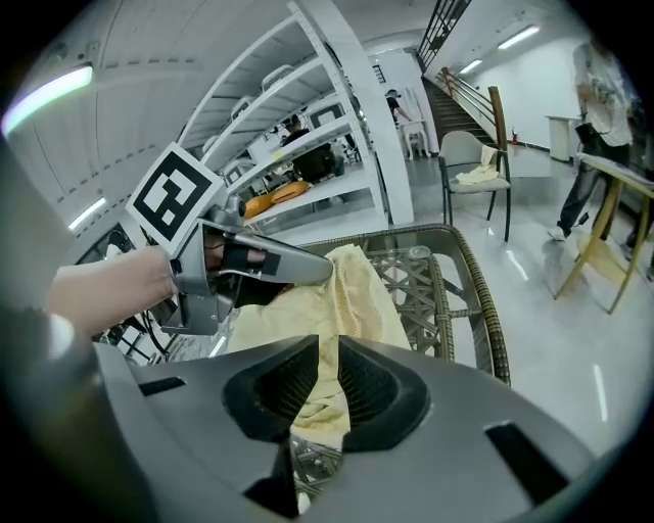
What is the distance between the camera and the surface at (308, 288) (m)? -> 0.168m
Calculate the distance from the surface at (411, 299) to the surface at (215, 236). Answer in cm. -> 21.6cm
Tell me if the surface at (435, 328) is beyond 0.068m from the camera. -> yes
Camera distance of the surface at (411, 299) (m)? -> 0.177m
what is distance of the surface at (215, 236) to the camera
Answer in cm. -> 10.3cm
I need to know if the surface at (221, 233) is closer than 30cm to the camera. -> yes
